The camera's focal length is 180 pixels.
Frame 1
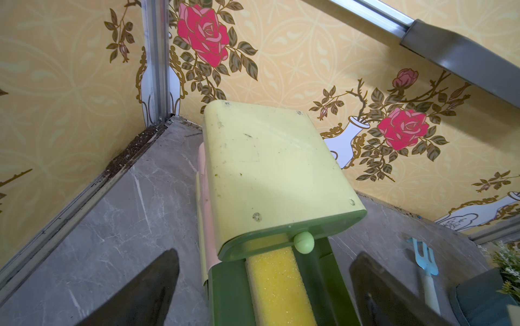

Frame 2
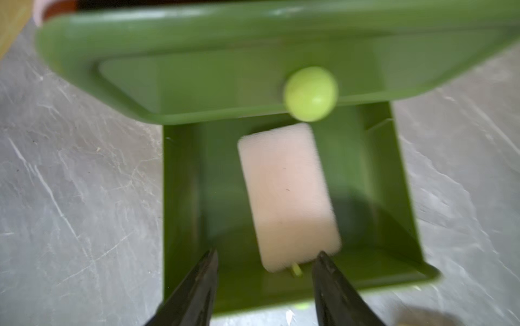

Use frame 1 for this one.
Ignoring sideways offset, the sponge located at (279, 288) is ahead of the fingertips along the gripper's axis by 8cm.
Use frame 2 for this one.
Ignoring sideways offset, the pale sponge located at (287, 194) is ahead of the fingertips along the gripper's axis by 7cm.
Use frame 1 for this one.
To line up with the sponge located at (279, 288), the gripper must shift right.
